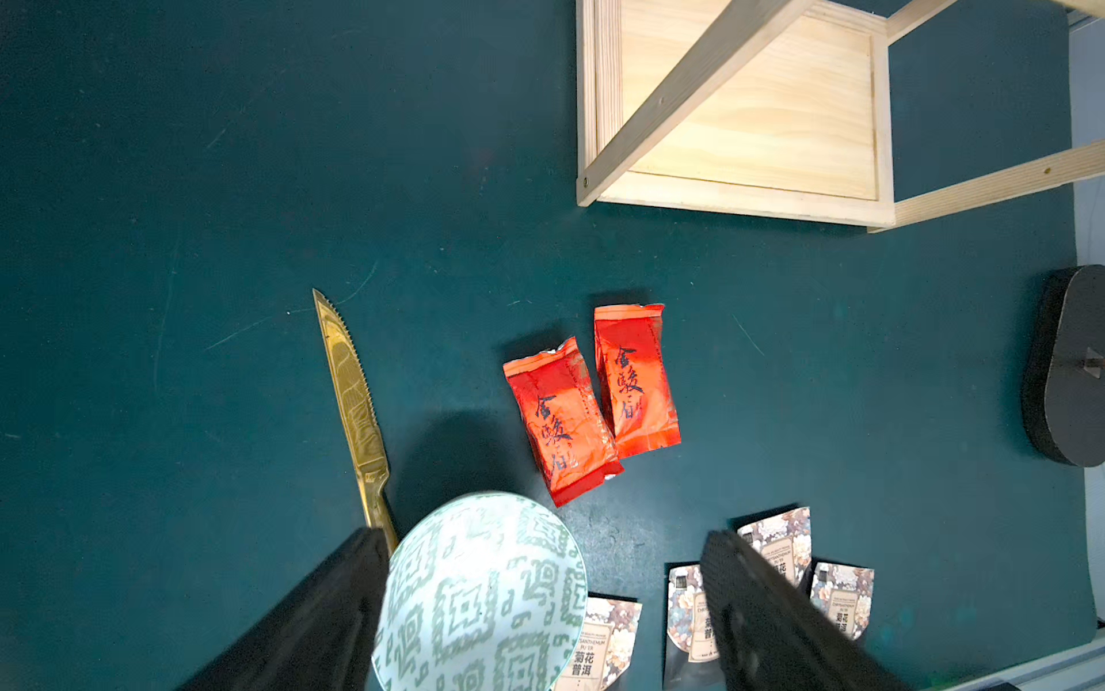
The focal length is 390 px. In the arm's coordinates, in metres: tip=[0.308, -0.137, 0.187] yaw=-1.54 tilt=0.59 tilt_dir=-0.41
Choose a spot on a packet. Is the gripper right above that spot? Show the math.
Packet: pixel (547, 378)
Going straight down, the gripper lands at: (475, 428)
Offset right in the picture ~ 0.045 m
Offset up in the picture ~ 0.033 m
Picture right, in the arm's axes = (cos(yaw), sin(yaw)) = (cos(-1.54), sin(-1.54)) = (0.031, -1.000)
Picture up, in the arm's axes = (-sin(yaw), cos(yaw)) = (1.000, 0.031)
Move = offset right * picture right + offset up * picture up = 0.045 * (0.031, -1.000) + 0.033 * (1.000, 0.031) = (0.034, -0.044) m
New position = tip + move = (0.308, -0.137) + (0.034, -0.044) = (0.342, -0.181) m
Length of the move = sqrt(0.034**2 + (-0.044)**2) = 0.056 m
Lined up (within 0.02 m)? 0.056 >= 0.02, so no
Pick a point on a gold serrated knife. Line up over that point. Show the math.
Gold serrated knife: pixel (351, 387)
Going straight down, the gripper lands at: (475, 428)
Offset right in the picture ~ -0.078 m
Offset up in the picture ~ 0.028 m
Picture right, in the arm's axes = (cos(yaw), sin(yaw)) = (cos(-1.54), sin(-1.54)) = (0.031, -1.000)
Picture up, in the arm's axes = (-sin(yaw), cos(yaw)) = (1.000, 0.031)
Move = offset right * picture right + offset up * picture up = -0.078 * (0.031, -1.000) + 0.028 * (1.000, 0.031) = (0.026, 0.079) m
New position = tip + move = (0.308, -0.137) + (0.026, 0.079) = (0.334, -0.058) m
Length of the move = sqrt(0.026**2 + 0.079**2) = 0.083 m
Lined up before the move (within 0.02 m)? 0.083 >= 0.02, so no
